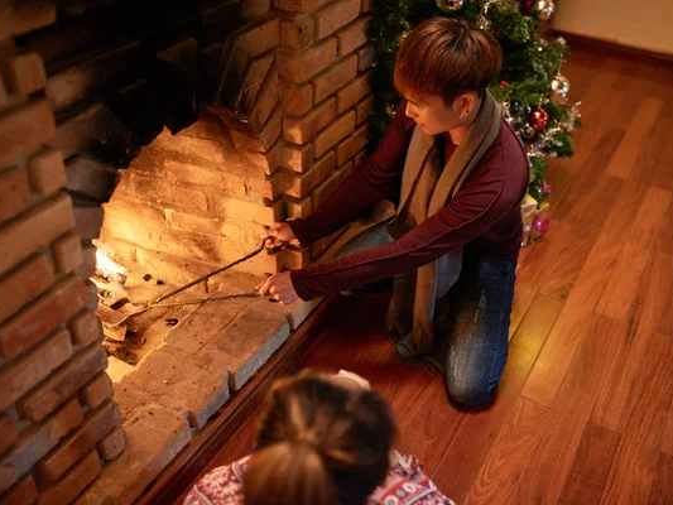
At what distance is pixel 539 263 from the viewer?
2341mm

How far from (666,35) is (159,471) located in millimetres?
3395

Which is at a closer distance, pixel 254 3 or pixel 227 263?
pixel 254 3

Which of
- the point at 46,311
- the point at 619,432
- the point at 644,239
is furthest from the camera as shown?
the point at 644,239

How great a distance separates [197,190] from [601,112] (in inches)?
85.0

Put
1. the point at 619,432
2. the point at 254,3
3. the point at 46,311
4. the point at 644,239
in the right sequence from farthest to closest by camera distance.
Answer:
the point at 644,239
the point at 619,432
the point at 254,3
the point at 46,311

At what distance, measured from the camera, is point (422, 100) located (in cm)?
151

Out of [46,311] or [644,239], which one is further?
[644,239]

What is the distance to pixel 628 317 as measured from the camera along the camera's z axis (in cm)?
212

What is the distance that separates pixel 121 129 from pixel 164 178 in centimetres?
66

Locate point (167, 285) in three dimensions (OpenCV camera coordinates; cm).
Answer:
(-51, 10, 211)

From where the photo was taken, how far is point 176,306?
6.57 ft

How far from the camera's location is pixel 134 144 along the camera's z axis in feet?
4.21

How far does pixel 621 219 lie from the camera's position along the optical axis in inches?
100

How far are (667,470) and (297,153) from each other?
1208mm

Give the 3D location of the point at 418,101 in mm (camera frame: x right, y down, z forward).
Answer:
(181, -332, 1519)

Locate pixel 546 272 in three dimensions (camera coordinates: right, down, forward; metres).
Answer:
(0.70, 0.07, 2.30)

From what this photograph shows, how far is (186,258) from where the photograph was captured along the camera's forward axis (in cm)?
206

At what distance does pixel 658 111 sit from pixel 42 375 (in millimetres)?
2999

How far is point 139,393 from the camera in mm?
1659

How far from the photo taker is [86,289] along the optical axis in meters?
1.24

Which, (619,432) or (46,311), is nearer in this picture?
(46,311)

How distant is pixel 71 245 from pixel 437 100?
2.65ft
